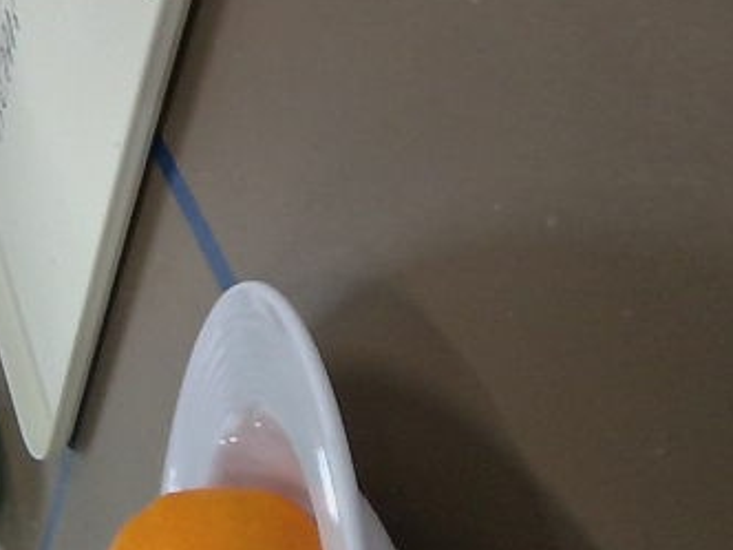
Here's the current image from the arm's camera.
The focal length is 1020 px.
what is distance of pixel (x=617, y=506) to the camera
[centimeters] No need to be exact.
about 19 centimeters
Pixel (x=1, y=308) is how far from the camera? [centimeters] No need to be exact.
about 54 centimeters
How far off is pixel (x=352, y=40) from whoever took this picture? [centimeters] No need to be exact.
about 25 centimeters
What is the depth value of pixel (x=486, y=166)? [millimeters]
about 213 millimeters
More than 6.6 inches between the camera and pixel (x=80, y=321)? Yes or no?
yes
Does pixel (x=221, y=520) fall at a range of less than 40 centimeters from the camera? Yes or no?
yes
